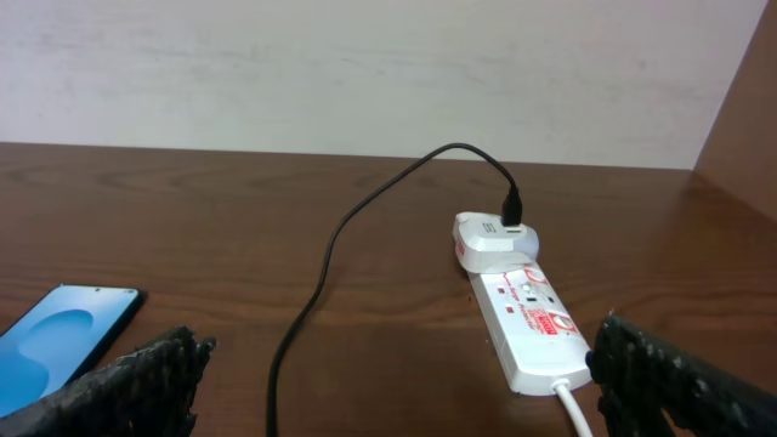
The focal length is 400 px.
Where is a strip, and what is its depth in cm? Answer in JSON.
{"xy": [525, 315], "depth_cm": 30.7}
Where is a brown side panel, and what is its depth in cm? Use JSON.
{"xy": [747, 111], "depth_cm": 55.8}
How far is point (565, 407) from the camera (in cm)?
26.7
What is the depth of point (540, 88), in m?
0.579
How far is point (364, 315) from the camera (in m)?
0.332
